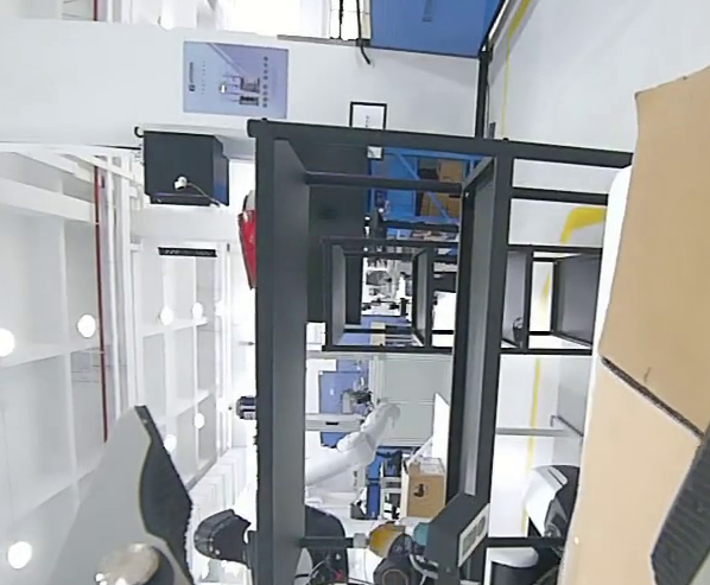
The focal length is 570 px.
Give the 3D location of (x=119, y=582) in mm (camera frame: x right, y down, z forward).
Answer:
(-31, 38, 78)

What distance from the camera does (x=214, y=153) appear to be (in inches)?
168.75

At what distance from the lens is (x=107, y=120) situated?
13.810ft

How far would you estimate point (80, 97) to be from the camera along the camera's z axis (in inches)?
164.82

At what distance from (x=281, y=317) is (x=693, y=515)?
86.6cm

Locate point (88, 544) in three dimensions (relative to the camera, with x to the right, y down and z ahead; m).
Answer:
(-0.040, 0.038, 0.092)

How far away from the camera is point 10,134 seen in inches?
168.18

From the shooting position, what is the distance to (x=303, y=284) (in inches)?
44.30

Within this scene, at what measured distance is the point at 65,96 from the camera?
4190 mm

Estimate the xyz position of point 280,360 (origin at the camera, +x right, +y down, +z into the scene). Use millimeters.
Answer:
(-112, 104, 913)

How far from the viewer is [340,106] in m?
4.032

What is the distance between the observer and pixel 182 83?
161.69 inches

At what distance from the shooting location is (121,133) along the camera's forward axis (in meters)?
4.225
